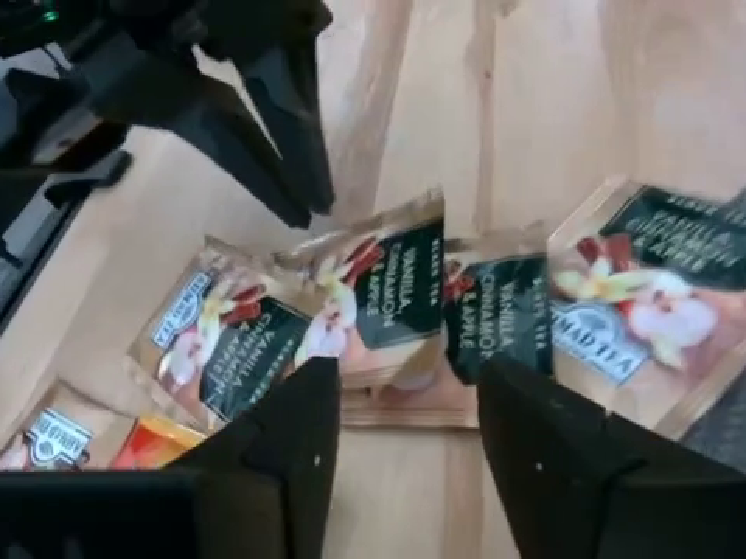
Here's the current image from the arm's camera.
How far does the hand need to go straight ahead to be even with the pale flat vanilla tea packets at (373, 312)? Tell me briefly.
Looks like 5 cm.
